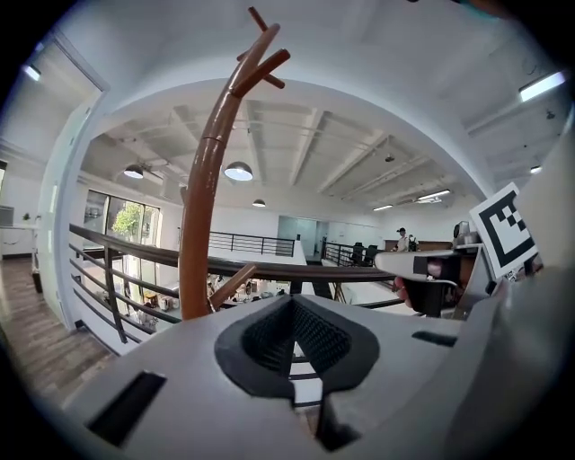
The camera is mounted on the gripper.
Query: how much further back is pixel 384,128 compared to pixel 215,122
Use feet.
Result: Roughly 2.6 ft farther from the camera.
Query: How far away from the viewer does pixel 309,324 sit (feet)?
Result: Maybe 0.3 ft.
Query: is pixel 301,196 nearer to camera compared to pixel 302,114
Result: No
